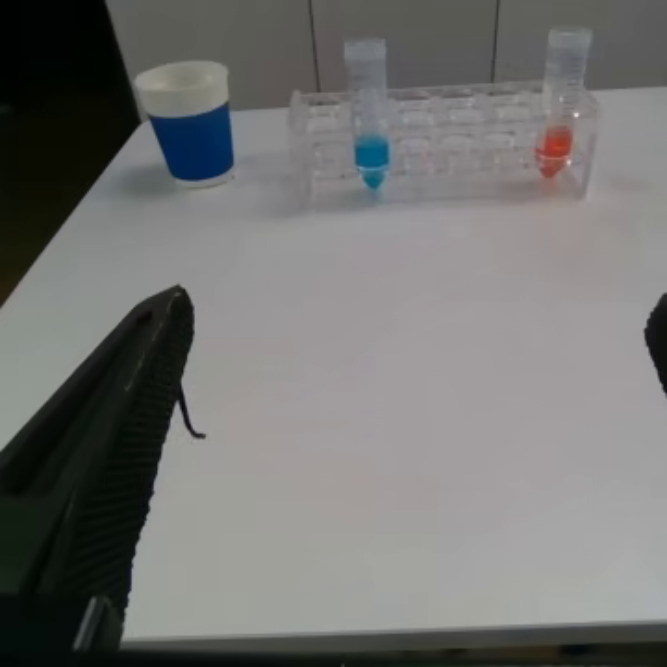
Prompt: Can you tell whether the blue-sleeved cup near <202, 113> is broader than 39 mm?
Response: Yes.

Prompt: What is the longest measurement of the blue-sleeved cup near <202, 113> (millimeters)? A rough figure will do. Leave out the unit.
Response: 106

